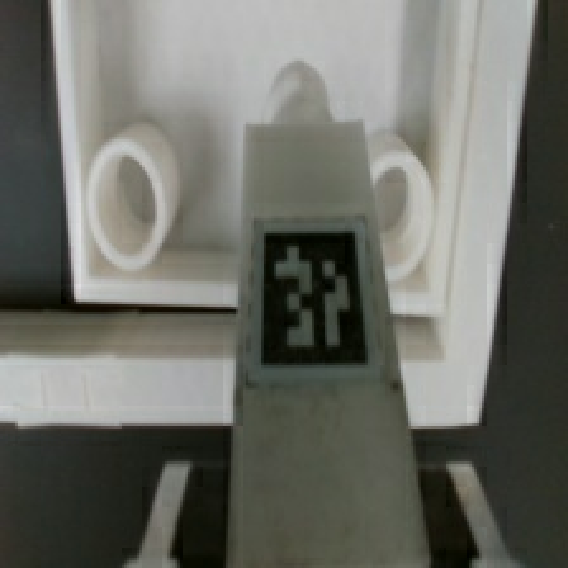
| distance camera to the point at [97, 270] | 18.4 centimetres |
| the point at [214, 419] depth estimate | 19.7 centimetres |
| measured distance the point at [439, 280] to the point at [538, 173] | 6.6 centimetres |
